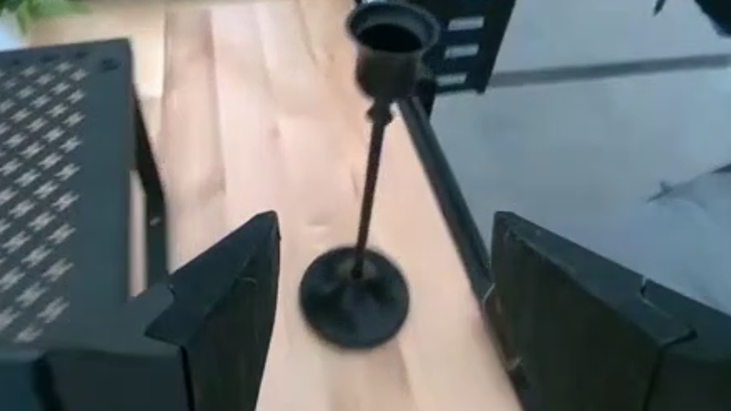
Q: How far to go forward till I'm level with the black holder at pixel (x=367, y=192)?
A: The black holder at pixel (x=367, y=192) is 5.3 inches ahead.
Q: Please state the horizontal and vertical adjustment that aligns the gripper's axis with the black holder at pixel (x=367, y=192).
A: The sideways and vertical offset from the gripper's axis to the black holder at pixel (x=367, y=192) is 0.1 inches to the right and 2.0 inches down.
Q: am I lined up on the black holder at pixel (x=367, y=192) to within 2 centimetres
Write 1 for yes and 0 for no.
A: 0
